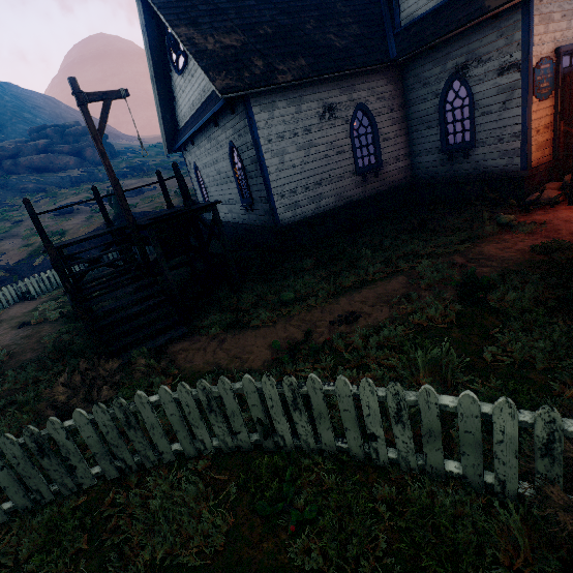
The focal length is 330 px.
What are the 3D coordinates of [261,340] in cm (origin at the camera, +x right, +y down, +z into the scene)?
(-48, 100, 608)

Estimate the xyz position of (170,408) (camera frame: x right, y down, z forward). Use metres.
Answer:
(-1.31, 1.36, 3.63)

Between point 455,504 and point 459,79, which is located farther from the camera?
point 459,79

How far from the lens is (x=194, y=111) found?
13754mm

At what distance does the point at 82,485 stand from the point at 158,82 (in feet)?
54.1

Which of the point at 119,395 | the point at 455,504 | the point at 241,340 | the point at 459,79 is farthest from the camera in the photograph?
the point at 459,79

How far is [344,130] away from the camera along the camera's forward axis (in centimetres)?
1124

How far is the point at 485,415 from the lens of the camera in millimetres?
2548

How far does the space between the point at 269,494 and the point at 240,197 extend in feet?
36.1

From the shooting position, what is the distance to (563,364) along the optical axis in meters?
3.95

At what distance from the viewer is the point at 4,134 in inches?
1915

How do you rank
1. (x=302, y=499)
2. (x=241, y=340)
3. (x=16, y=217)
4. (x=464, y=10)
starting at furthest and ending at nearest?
1. (x=16, y=217)
2. (x=464, y=10)
3. (x=241, y=340)
4. (x=302, y=499)

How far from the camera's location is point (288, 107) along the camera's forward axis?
1016cm

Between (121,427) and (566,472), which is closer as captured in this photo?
(566,472)

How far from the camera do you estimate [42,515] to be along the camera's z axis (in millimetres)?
3611

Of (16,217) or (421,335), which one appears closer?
(421,335)

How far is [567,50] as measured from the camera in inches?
358

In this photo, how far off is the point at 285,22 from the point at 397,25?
3.72m

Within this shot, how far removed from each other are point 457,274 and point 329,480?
16.3ft

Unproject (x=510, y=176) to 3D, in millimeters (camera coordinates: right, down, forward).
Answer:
(6429, -3174, 9937)

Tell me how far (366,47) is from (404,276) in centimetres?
858

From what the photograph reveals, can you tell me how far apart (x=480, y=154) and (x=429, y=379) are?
934 centimetres

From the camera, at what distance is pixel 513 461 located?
2567 mm
